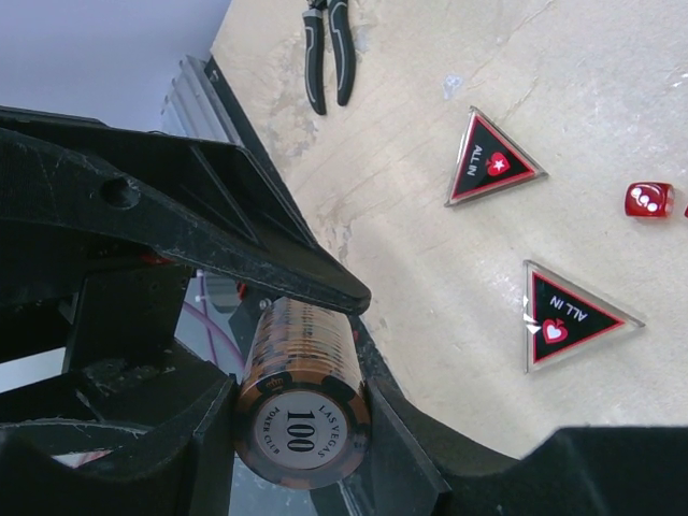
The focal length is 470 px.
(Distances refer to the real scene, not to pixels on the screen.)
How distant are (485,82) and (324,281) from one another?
24.5cm

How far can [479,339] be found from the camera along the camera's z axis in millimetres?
327

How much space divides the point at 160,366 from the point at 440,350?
0.220m

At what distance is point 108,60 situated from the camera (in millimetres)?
564

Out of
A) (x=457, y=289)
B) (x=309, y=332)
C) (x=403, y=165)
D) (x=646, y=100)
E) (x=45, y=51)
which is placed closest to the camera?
(x=309, y=332)

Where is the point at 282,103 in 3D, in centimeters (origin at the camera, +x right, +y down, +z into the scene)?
(-6.5, -16.1, 48.6)

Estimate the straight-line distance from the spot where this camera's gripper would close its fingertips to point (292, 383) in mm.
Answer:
23

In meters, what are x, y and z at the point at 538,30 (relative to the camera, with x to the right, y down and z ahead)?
(0.121, -0.143, 0.302)

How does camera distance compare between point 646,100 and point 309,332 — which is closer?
point 309,332

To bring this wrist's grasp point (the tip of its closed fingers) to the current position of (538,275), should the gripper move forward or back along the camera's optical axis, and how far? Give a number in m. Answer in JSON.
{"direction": "forward", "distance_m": 0.148}

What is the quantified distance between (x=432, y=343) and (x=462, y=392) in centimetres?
4.1

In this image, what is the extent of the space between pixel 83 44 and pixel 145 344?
0.502 metres

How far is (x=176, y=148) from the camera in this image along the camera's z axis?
0.507ft

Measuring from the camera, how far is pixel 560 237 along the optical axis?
291mm

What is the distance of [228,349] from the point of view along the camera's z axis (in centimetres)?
54.4

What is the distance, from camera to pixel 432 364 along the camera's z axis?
1.157ft

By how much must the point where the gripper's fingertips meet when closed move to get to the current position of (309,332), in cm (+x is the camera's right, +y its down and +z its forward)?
(0.2, -1.4, 0.0)

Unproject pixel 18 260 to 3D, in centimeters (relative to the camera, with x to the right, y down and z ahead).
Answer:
(-10.0, 0.1, 13.6)

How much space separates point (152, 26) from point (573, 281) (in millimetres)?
547

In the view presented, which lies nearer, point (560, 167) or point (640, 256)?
point (640, 256)

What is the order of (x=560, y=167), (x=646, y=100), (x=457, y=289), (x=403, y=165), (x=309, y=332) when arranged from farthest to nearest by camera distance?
(x=403, y=165), (x=457, y=289), (x=560, y=167), (x=646, y=100), (x=309, y=332)

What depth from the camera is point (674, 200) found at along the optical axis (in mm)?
251

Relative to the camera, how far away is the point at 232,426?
4.60 inches

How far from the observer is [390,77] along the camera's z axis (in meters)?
0.384

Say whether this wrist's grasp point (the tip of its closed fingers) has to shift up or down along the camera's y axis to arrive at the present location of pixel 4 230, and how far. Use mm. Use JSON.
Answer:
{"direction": "up", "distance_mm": 46}

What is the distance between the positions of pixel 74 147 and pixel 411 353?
0.958ft

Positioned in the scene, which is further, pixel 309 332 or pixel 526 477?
pixel 309 332
